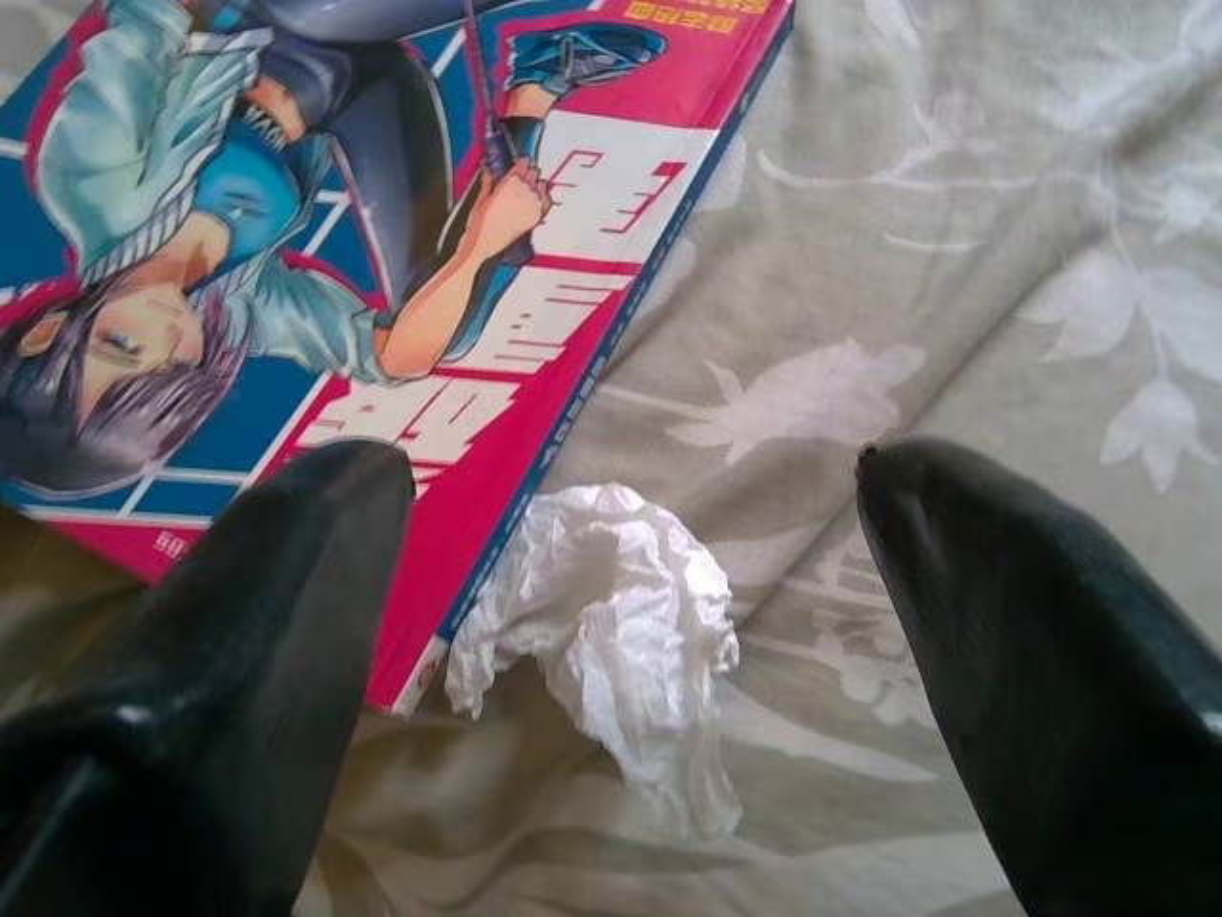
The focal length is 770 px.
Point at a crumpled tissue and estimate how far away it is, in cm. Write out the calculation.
Position in the image: (606, 640)
Opposite edges: (591, 739), (696, 540)
Size in pixels = √((696 - 591)² + (739 - 540)²) = 225 px
True size ≈ 4.9 cm
Distance from the camera = focal length · true size / size in pixels = 770 · 4.9 / 225 = 16.8 cm
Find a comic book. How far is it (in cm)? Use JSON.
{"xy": [365, 287], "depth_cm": 17.2}
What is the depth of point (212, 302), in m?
0.167
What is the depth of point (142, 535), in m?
0.154
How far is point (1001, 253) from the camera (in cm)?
20.4
